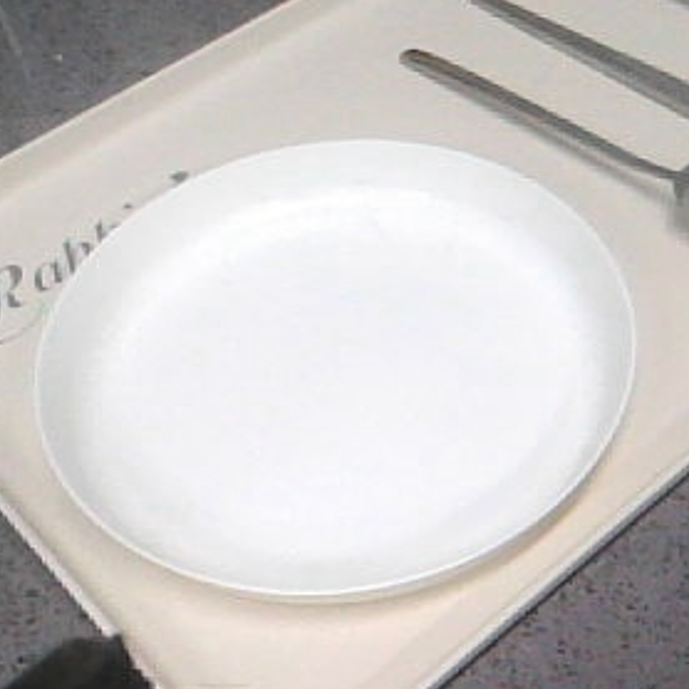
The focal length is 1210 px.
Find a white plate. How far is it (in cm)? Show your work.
Location: (338, 368)
Edges: (38, 370), (630, 370)
Span in the image = 630 - 38 = 592 px
Actual span ≈ 18.0 cm
Depth = focal length · actual span / span in the image = 1210 · 18.0 / 592 = 36.8 cm
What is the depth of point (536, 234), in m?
0.404
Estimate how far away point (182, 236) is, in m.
0.415
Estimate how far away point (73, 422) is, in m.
0.367
